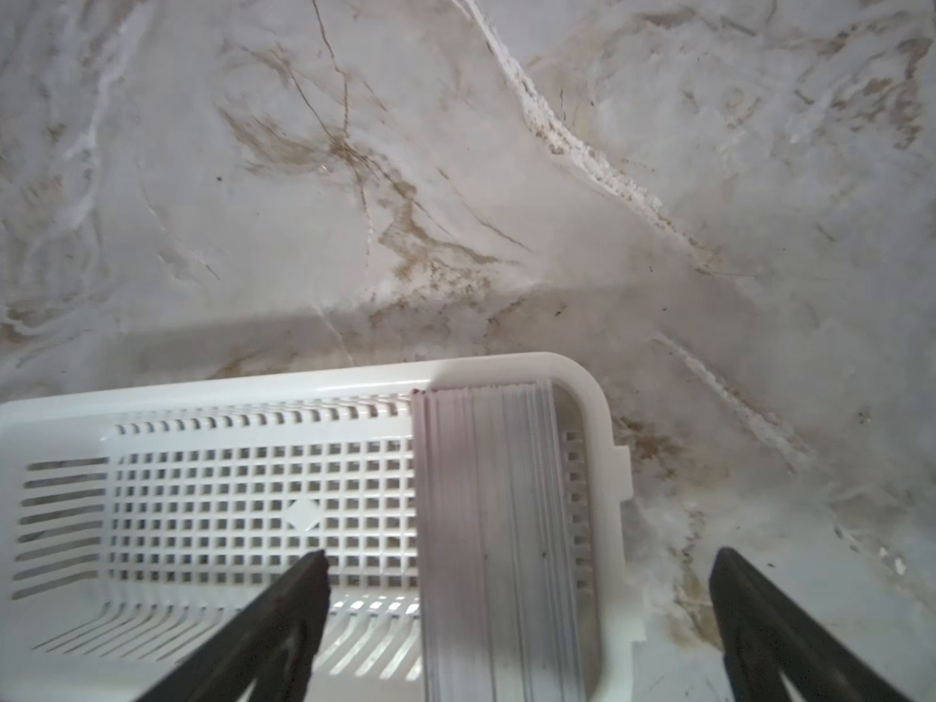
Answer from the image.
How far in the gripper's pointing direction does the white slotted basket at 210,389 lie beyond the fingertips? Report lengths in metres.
0.063 metres.
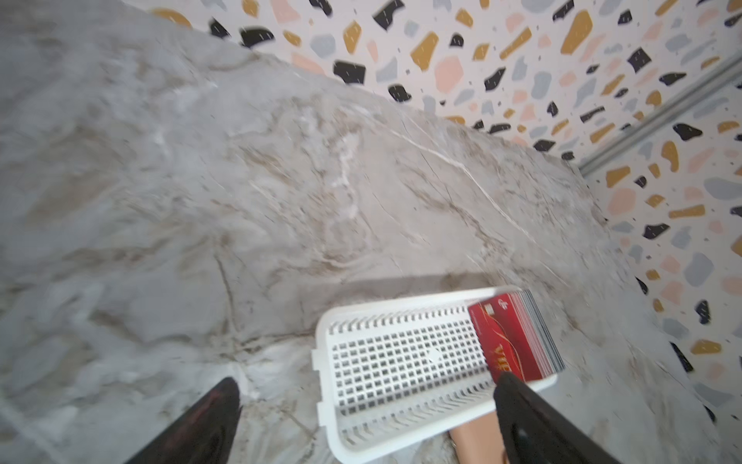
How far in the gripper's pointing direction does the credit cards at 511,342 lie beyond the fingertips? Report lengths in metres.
0.147 metres.
